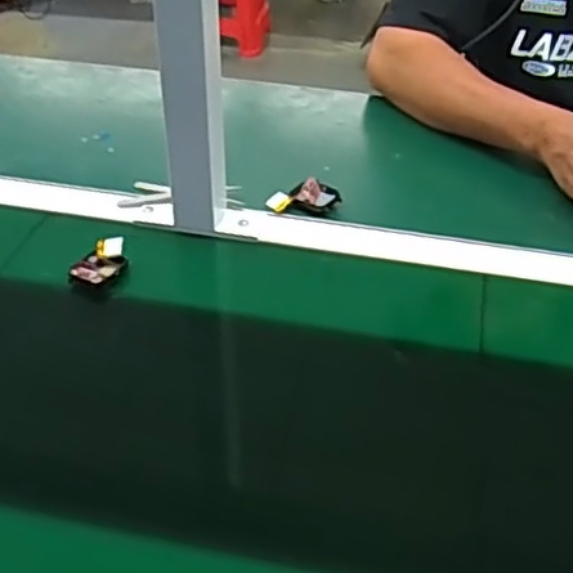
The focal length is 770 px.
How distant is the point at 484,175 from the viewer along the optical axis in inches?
31.87

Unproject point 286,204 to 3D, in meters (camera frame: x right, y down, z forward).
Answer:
(0.000, -0.078, 0.726)

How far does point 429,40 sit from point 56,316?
515 millimetres

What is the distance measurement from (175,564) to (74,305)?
0.838 feet

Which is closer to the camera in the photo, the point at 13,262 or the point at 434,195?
the point at 13,262

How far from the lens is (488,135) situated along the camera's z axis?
2.665 ft

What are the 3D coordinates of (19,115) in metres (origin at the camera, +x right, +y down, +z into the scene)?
(-0.303, -0.195, 0.878)

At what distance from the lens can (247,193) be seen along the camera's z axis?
2.422ft

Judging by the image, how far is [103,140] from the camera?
833 mm

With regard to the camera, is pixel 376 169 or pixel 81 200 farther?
pixel 376 169

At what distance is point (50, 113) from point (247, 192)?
290 mm

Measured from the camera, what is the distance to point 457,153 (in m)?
0.843

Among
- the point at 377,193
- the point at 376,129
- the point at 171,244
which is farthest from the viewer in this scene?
the point at 376,129

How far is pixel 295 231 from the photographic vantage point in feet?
2.334

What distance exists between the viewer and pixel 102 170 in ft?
2.646

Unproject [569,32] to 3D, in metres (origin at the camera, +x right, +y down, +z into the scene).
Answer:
(0.335, -0.300, 0.891)

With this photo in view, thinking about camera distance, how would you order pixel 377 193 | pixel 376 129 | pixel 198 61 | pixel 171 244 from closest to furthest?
pixel 198 61 < pixel 171 244 < pixel 377 193 < pixel 376 129

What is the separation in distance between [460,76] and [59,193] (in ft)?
1.401

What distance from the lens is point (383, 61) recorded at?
35.16 inches

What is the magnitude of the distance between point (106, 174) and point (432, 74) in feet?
1.200

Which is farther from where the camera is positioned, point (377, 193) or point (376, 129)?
point (376, 129)

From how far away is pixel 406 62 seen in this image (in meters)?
0.860

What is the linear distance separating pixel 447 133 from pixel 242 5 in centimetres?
207.2
